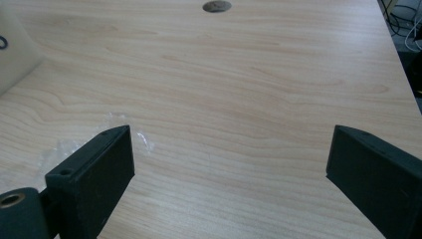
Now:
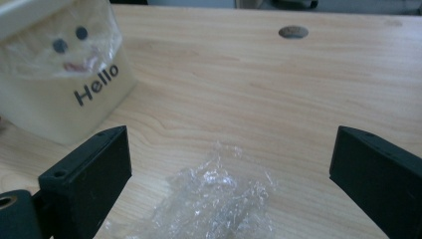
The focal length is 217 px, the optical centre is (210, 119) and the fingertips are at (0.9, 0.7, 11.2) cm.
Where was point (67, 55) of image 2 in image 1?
out of view
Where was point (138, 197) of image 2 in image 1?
[17, 178]
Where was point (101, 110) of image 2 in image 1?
out of view
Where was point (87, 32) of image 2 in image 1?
out of view
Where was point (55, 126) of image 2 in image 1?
out of view
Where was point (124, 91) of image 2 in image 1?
[24, 68]
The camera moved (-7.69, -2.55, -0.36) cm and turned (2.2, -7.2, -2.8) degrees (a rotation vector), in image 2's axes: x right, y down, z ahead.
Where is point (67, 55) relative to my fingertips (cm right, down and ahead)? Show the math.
In image 1: out of view, so can't triangulate
Depth by eye ~ 21.8 cm
Right of the camera ~ -14.6 cm
Down from the camera ~ -6.5 cm
Offset = (right, down, depth) - fingertips = (-14.6, -6.5, 21.8) - (0.9, 0.7, 11.2) = (-15.5, -7.2, 10.6) cm
Between the fingers? no
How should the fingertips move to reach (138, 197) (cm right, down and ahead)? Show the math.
In image 1: (17, 178)
Lens distortion: small
Without the rotation = (17, 178) rotated by (-2.2, 7.2, 2.8) degrees = (57, 173)
Shift in x = 57 - 138 = -81 px
Pixels from centre = 57 - 210 = -153 px
Depth = (focal length * move right - pixels from centre * move ahead) / shift = (217 * (-7.69) - (-153) * (-0.36)) / (-81) = (-1668.73 - 55.08) / (-81) = -1723.81 / (-81) = 21.3 cm
Right of the camera = (x - centre x) * depth / focal length = (138 - 210) * 21.3 / 217 = -7.1 cm
Down from the camera = (y - centre y) * depth / focal length = (197 - 119) * 21.3 / 217 = 7.7 cm
Offset = (right, down, depth) - fingertips = (-7.1, 7.7, 21.3) - (0.9, 0.7, 11.2) = (-8.0, 7.0, 10.1) cm
Between the fingers? no
